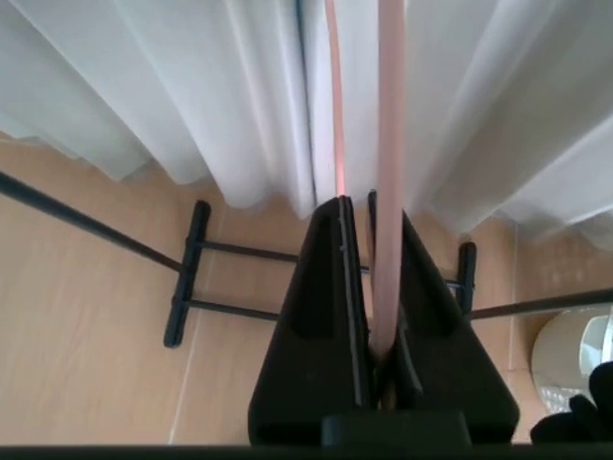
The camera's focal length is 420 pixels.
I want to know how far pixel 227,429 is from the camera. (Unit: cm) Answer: It's roughly 105.7 centimetres from the lens.
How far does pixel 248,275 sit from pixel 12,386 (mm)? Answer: That's roughly 660 millimetres.
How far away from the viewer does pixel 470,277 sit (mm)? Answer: The depth is 1119 millimetres.
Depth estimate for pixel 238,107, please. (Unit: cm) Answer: Close to 76.2 centimetres.
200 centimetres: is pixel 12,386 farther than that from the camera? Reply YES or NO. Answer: NO
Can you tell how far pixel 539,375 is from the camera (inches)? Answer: 39.2 inches, roughly.
